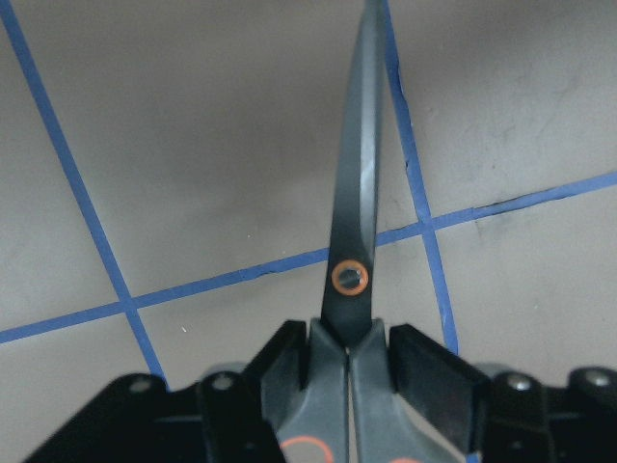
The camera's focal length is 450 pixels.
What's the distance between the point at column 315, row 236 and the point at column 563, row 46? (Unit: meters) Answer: 0.218 meters.
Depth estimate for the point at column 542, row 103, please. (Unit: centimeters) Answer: 32.0 centimeters.
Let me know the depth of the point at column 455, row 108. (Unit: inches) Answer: 12.5 inches.
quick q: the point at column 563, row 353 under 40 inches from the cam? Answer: Yes.
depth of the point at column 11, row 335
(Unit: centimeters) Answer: 35.1 centimeters.
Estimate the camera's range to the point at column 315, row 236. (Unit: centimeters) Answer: 33.9 centimeters.
